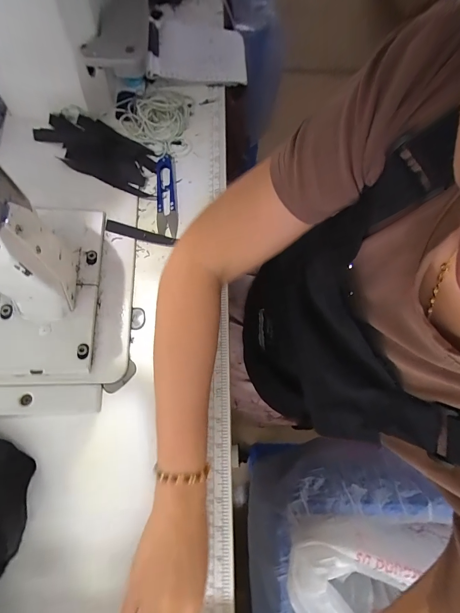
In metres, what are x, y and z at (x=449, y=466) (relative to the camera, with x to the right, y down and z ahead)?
(0.146, 0.107, 0.212)

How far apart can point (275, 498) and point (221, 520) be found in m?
0.218

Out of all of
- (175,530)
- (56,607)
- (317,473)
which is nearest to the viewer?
(175,530)

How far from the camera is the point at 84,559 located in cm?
31.7

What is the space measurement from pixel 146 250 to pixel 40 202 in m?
0.143

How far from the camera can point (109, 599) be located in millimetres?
302

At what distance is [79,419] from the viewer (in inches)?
13.80

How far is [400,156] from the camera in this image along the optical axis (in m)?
0.196

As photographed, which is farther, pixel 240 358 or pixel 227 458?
pixel 240 358

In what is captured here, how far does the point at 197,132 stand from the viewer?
1.448 feet

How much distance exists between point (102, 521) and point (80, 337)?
19.2cm

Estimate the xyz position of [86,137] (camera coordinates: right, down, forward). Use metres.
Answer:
(-0.188, -0.222, 0.416)

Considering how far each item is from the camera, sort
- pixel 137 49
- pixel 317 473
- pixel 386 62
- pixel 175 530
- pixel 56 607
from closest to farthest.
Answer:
1. pixel 386 62
2. pixel 175 530
3. pixel 56 607
4. pixel 137 49
5. pixel 317 473

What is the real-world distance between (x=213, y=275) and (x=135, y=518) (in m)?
0.258

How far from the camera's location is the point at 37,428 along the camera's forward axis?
13.73 inches

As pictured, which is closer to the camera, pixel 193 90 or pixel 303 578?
pixel 303 578

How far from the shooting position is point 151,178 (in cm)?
42.6

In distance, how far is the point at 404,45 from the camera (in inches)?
7.43

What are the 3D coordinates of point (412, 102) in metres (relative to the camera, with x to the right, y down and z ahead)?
(0.107, -0.120, 0.186)

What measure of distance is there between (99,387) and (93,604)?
0.658 feet

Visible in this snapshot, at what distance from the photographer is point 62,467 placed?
1.124 ft

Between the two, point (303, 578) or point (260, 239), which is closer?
point (260, 239)

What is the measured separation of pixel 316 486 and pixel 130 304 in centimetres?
39.2
